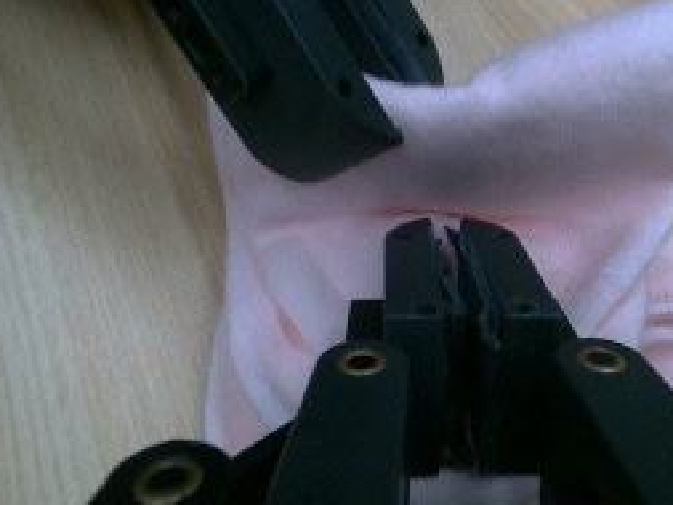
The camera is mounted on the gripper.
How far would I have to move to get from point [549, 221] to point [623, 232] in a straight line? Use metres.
0.012 m
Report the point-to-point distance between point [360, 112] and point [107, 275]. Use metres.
0.067 m
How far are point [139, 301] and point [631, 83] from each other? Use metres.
0.096 m
